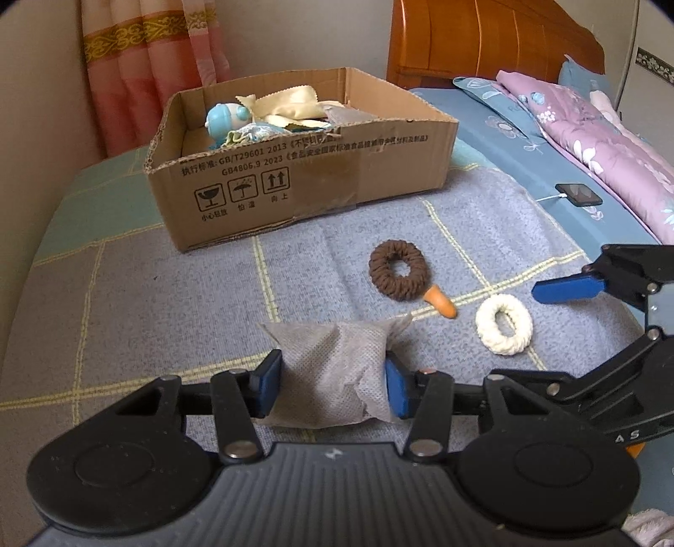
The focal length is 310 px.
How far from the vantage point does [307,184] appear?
0.227 m

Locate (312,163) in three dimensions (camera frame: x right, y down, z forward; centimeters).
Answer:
(-1.5, -8.6, 21.5)

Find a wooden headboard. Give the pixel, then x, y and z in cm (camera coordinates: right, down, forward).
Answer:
[485, 38], at (60.3, -97.6, 85.4)

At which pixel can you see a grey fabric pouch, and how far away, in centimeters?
[332, 370], 13.9 centimeters

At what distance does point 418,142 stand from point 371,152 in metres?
0.044

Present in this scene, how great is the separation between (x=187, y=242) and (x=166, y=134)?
0.116 m

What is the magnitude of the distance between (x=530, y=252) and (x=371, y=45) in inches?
43.84

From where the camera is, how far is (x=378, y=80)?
1.065 feet

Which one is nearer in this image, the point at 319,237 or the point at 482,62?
the point at 319,237

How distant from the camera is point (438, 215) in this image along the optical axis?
26.7 cm

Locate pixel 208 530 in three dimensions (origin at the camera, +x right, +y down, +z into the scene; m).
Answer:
(-0.020, 0.040, 0.036)

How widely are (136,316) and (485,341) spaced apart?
0.764 ft

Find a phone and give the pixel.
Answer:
[578,195]

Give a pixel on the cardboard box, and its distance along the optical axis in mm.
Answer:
(303, 184), 226 mm

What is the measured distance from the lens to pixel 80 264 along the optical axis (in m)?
0.217

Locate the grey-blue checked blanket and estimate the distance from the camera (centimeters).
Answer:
(126, 294), 19.9 centimeters

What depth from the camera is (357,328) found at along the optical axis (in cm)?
14.8

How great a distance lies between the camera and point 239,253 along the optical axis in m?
0.224

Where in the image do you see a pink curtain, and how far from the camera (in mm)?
(156, 63), 449 mm

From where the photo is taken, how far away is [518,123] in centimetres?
75.7

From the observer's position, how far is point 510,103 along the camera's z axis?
0.780 meters

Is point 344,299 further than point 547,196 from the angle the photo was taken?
No

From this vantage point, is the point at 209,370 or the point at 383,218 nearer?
the point at 209,370
